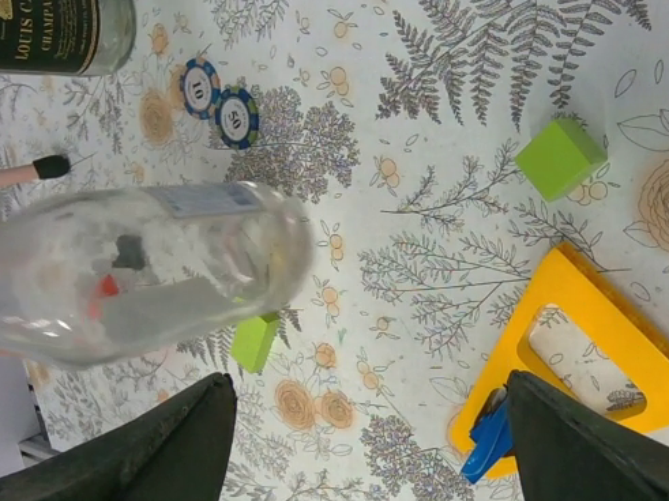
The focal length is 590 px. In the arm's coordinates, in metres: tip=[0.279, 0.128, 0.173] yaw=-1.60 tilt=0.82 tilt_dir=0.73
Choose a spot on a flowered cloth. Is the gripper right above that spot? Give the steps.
Flowered cloth: pixel (368, 391)
Where the gripper would land: (577, 264)
Offset right in the picture ≈ -0.132 m
Offset up in the picture ≈ -0.106 m
Picture right, in the arm's axes = (cos(yaw), sin(yaw)) = (cos(-1.60), sin(-1.60)) = (-0.029, -1.000)
Picture up, in the arm's axes = (-sin(yaw), cos(yaw)) = (1.000, -0.029)
Move = offset right × picture right + offset up × picture up = -0.132 × (-0.029, -1.000) + (-0.106) × (1.000, -0.029) = (-0.102, 0.135) m
Target = tip + move = (0.279, 0.128) + (-0.102, 0.135) = (0.177, 0.263) m
Distance to move = √((-0.102)² + 0.135²) = 0.169 m
Lined up (within 0.02 m)? 0.169 ≥ 0.02, so no
